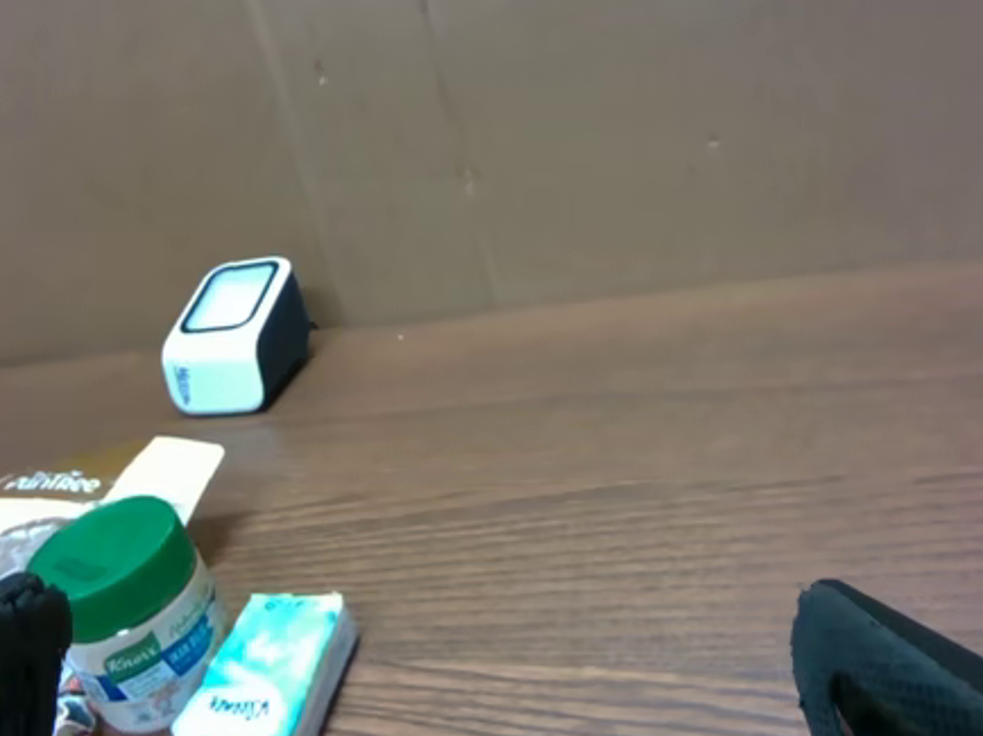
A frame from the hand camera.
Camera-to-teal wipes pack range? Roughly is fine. 29 cm
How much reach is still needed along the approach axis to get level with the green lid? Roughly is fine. 17 cm
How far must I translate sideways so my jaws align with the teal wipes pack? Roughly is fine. Left 7 cm
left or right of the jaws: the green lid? Left
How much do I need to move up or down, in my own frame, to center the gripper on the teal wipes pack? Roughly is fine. Down 18 cm
